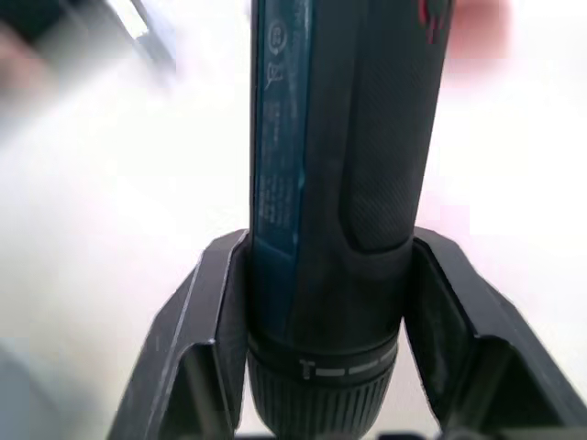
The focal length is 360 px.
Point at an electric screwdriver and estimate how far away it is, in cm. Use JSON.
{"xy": [347, 71], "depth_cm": 5.7}
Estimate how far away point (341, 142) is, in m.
0.061
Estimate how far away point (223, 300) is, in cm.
6.4
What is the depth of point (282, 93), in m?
0.062
